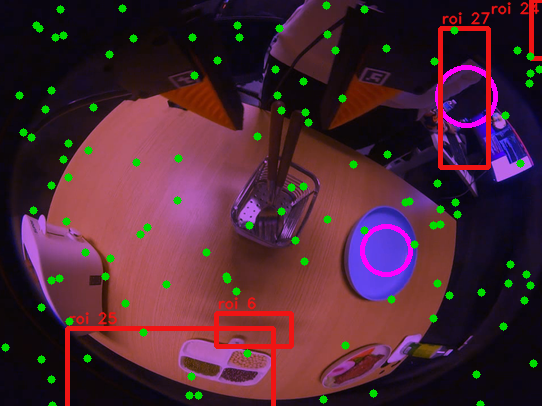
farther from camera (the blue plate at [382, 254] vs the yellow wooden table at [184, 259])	blue plate
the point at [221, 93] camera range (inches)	3.3
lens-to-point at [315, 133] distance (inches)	14.2
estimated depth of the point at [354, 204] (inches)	13.0
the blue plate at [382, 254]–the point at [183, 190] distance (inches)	15.2
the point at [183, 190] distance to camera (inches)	10.6
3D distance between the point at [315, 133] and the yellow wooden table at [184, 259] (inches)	14.4
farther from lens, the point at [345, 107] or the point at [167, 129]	point at [167, 129]
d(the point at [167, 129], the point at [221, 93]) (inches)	11.0
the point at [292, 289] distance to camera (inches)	10.5
